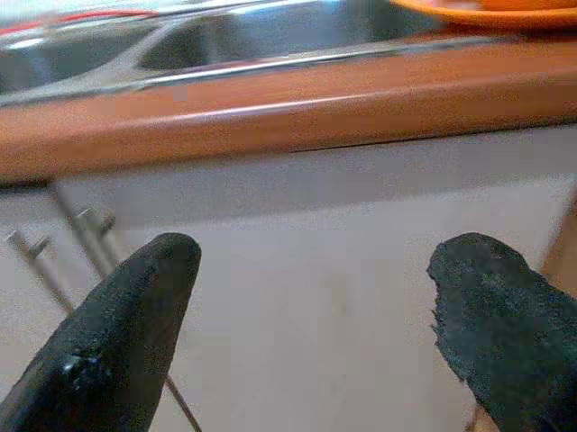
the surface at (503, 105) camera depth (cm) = 21.9
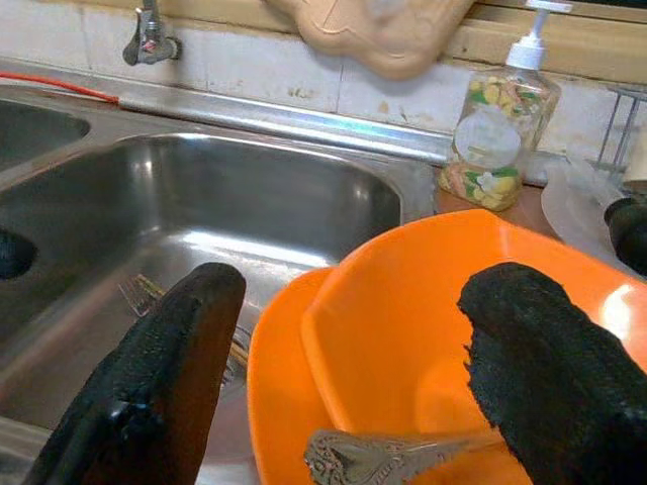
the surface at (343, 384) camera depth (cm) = 12.8
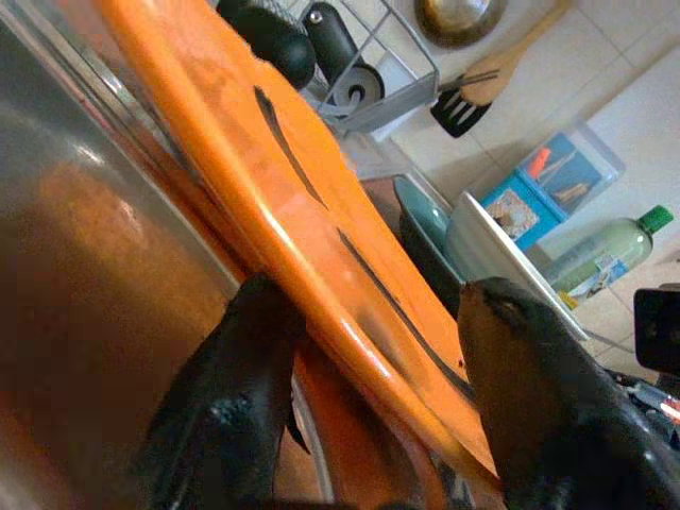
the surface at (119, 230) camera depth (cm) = 13.7
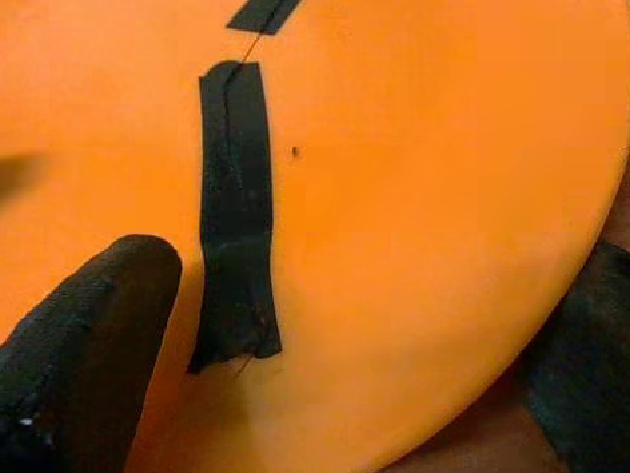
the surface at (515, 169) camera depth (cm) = 9.6
